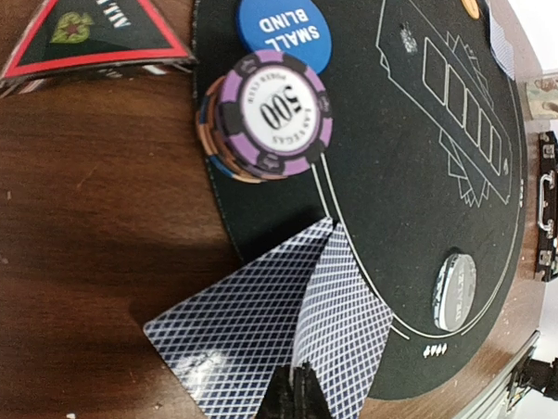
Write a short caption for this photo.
Gripper at playing cards on a poker table
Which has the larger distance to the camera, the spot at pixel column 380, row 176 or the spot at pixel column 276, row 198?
Probably the spot at pixel column 380, row 176.
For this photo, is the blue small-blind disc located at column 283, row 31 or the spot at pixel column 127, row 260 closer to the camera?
The spot at pixel column 127, row 260.
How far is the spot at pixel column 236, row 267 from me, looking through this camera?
Depth: 4.6 inches.
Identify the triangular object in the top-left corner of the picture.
an all-in marker
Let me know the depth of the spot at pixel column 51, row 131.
3.1 inches or so.
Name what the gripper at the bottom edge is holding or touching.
a playing card
